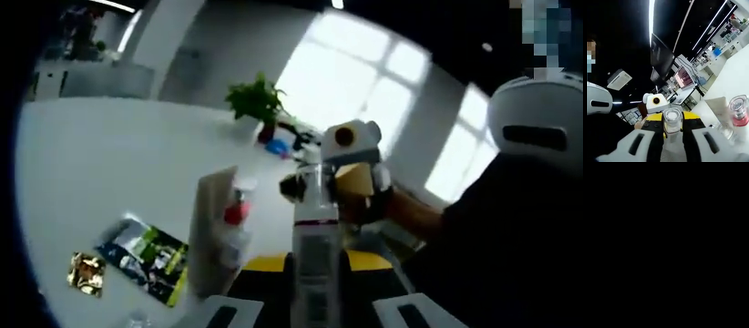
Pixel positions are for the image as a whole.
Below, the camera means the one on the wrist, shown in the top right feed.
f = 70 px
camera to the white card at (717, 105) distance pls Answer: 4.3 in
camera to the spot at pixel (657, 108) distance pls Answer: 9.1 in
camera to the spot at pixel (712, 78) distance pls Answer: 116.7 in
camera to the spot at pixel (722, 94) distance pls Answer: 14.2 in
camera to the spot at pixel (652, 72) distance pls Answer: 64.1 in
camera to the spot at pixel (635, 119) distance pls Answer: 174.7 in
